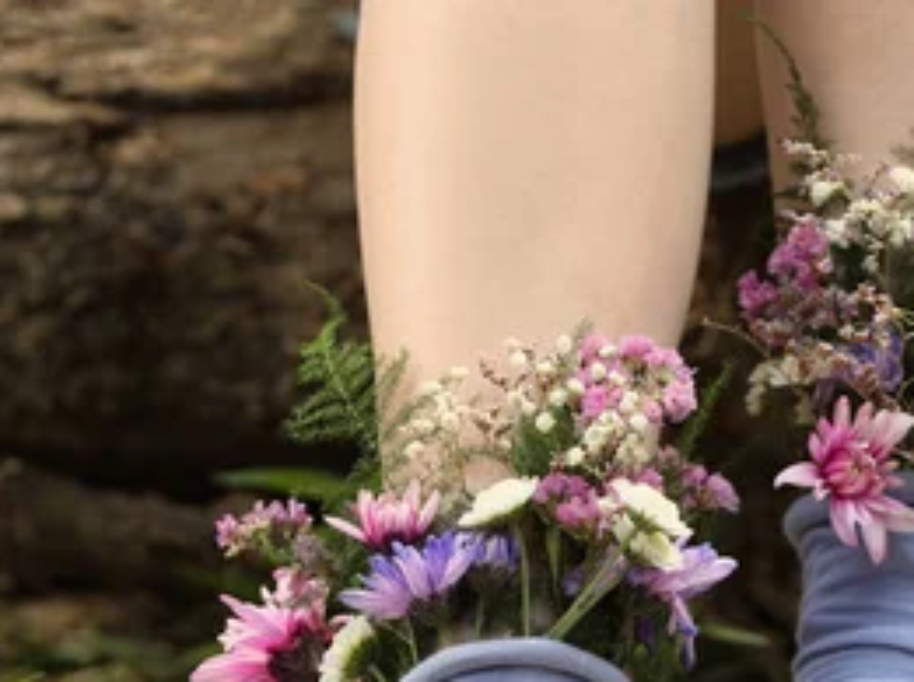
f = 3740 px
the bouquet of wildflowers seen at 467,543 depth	1187 millimeters
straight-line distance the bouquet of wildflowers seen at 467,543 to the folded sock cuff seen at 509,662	41 millimeters
